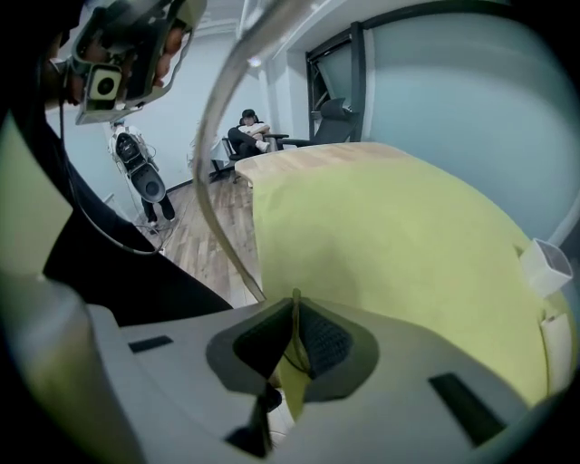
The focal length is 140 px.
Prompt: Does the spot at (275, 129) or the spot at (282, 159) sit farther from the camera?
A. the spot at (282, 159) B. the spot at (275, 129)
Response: B. the spot at (275, 129)

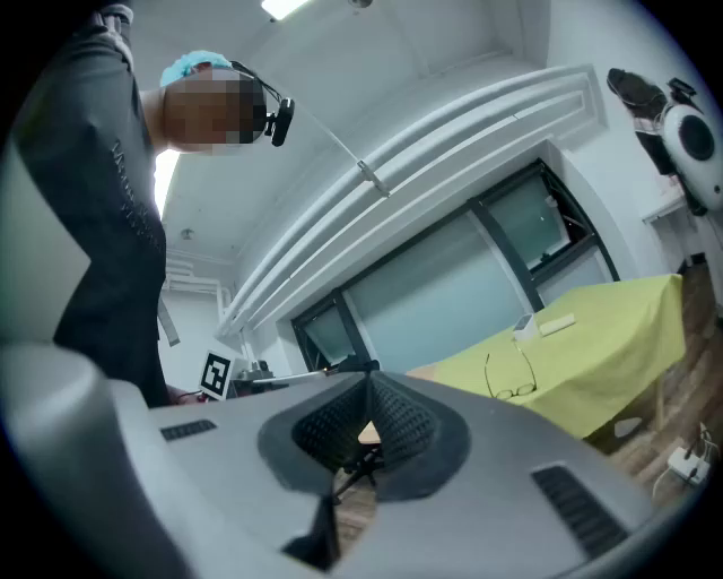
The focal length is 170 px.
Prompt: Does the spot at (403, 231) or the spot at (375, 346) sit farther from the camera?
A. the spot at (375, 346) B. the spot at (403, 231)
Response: A. the spot at (375, 346)

